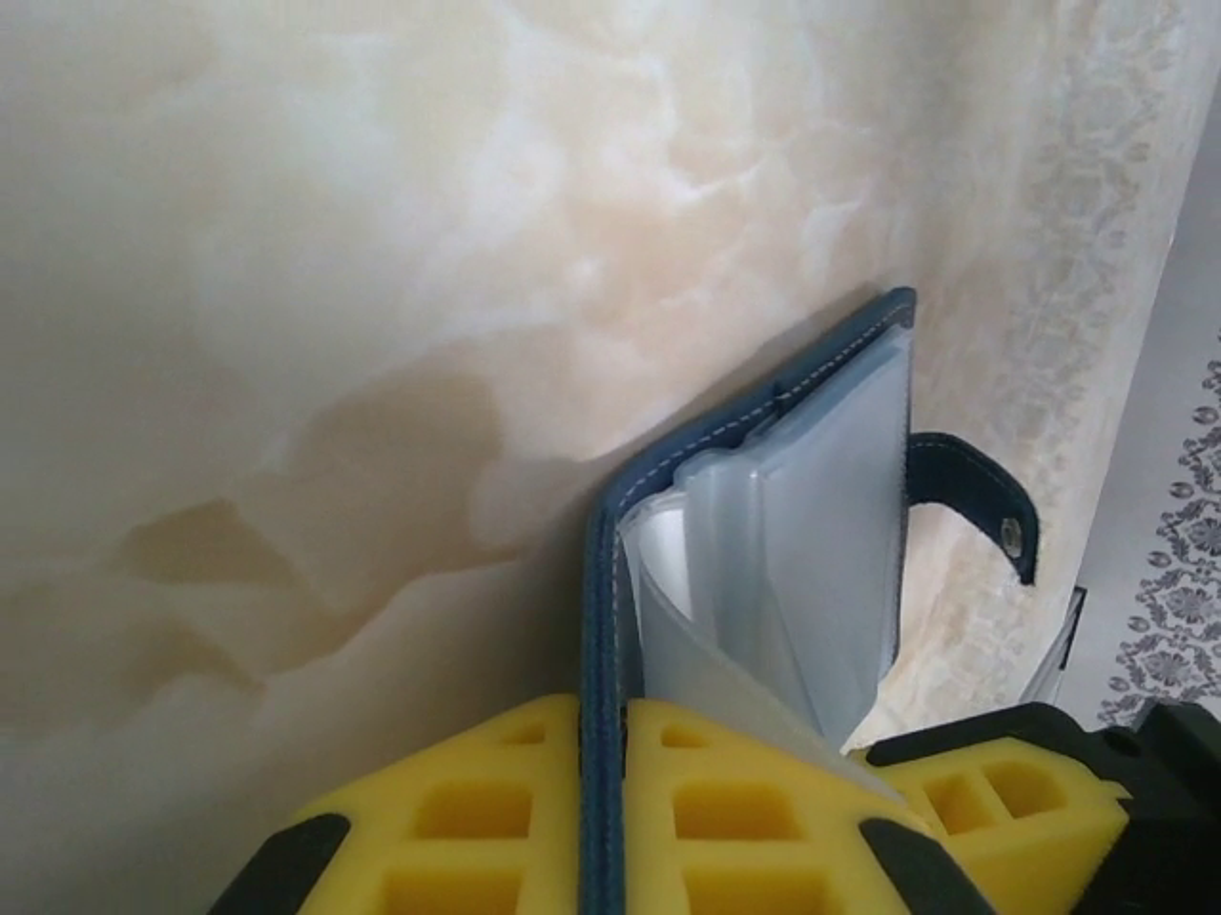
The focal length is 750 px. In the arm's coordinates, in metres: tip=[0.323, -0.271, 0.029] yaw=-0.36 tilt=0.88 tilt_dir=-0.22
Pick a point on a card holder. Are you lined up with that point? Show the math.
Card holder: at (603, 591)
Where the gripper would land if it went straight down: (525, 691)
Gap right in the picture ≈ 0.004 m
Gap up in the picture ≈ 0.018 m
Picture right, in the arm's axes = (cos(yaw), sin(yaw)) = (cos(-0.36), sin(-0.36)) = (0.936, -0.352)
Picture up, in the arm's axes = (-sin(yaw), cos(yaw)) = (0.352, 0.936)
Move = gap right · picture right + gap up · picture up = 0.004 · (0.936, -0.352) + 0.018 · (0.352, 0.936) = (0.010, 0.015) m
New position = tip + move = (0.323, -0.271) + (0.010, 0.015) = (0.333, -0.256) m
Distance to move = √(0.010² + 0.015²) = 0.018 m
Lined up (within 0.02 m)? 0.018 < 0.02, so yes
